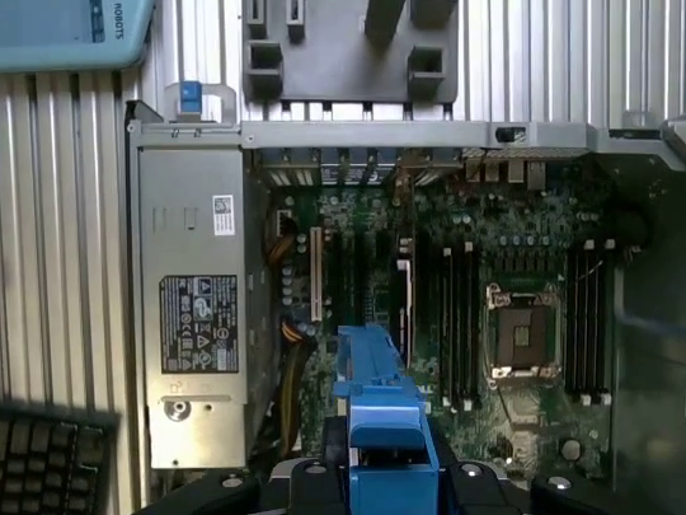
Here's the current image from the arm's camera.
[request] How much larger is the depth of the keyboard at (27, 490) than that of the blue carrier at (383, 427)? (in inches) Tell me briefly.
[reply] The extra depth of the keyboard at (27, 490) over the blue carrier at (383, 427) is 13.2 in.
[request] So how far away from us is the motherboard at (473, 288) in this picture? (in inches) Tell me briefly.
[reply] The distance from the camera to the motherboard at (473, 288) is 18.7 in.
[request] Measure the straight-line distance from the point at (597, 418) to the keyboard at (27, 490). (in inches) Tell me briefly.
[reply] The distance separating the point at (597, 418) and the keyboard at (27, 490) is roughly 21.8 in.
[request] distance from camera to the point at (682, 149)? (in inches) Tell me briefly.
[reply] From the lens, the point at (682, 149) is about 13.3 in away.
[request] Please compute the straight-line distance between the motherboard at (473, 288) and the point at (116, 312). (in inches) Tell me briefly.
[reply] From the motherboard at (473, 288) to the point at (116, 312) it is 13.8 in.
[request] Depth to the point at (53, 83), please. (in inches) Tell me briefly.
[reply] The range from the camera to the point at (53, 83) is 19.0 in.
